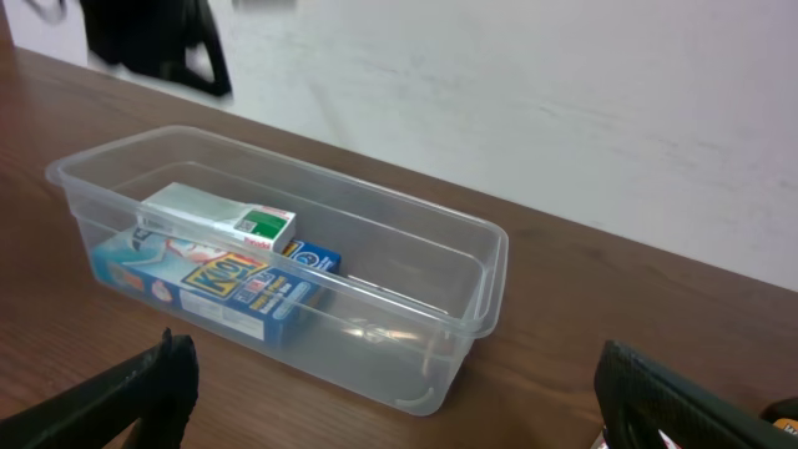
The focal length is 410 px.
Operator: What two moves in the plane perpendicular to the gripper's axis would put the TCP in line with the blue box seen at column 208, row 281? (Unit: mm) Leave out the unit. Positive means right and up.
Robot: (-140, -93)
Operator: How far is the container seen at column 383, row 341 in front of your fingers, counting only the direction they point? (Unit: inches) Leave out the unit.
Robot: 4.8
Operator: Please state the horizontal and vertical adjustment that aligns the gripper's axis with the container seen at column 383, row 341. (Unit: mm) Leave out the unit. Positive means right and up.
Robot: (-8, -97)
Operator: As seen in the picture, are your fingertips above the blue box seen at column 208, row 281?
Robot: No.
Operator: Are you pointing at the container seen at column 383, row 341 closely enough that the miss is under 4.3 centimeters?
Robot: No.
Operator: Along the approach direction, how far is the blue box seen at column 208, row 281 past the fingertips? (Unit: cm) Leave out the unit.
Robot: 18.2
